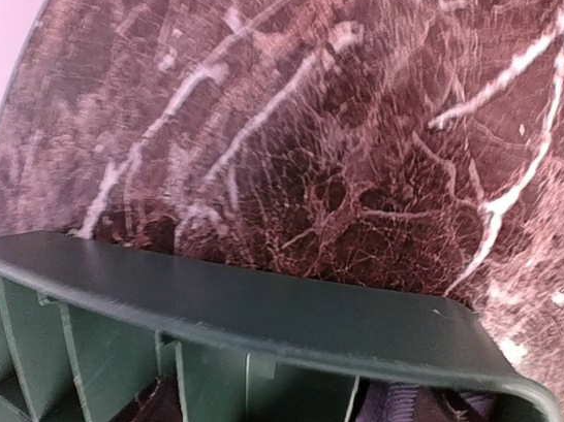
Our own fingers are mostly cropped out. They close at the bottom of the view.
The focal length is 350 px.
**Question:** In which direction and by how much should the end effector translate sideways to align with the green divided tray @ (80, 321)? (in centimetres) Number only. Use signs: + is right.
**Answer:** -9.4

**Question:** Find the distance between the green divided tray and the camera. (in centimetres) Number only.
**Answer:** 13.2

